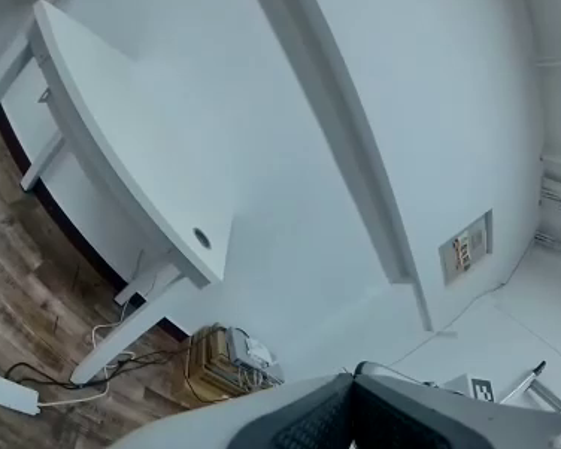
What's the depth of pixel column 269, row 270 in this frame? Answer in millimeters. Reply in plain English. In camera coordinates, pixel column 269, row 270 has a depth of 1188 millimeters.
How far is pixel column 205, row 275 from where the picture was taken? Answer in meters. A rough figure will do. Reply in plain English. Pixel column 205, row 275 is at a depth of 0.53 meters.
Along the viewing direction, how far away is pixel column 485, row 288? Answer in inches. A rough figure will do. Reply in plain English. Looking through the camera, pixel column 485, row 288 is about 50 inches away.
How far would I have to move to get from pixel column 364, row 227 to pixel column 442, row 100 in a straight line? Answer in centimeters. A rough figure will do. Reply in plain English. Measured in 3D, the distance from pixel column 364, row 227 to pixel column 442, row 100 is 78 centimeters.
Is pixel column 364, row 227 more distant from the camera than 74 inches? nope
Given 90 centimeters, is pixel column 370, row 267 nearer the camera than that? nope
